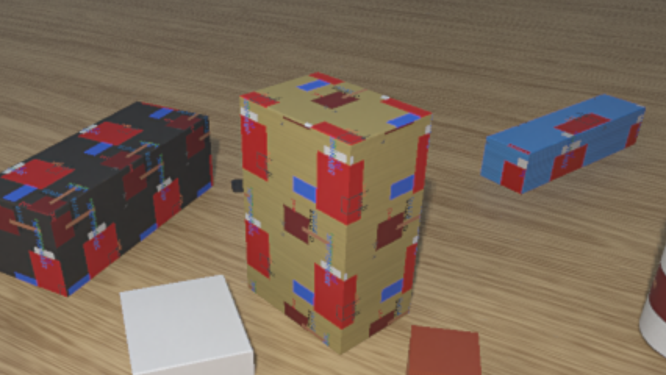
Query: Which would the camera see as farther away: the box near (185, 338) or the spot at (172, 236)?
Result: The spot at (172, 236) is deeper.
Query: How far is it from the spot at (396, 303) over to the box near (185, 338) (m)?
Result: Close to 0.140 metres.
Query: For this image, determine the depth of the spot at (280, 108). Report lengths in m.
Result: 0.399 metres.
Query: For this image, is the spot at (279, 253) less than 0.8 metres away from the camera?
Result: yes
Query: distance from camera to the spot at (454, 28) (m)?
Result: 1.088 metres.
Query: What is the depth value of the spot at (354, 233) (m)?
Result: 0.388 metres, roughly.
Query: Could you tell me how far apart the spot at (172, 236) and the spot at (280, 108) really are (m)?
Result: Best guess: 0.194 metres.
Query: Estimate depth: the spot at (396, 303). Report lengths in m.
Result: Approximately 0.450 metres.
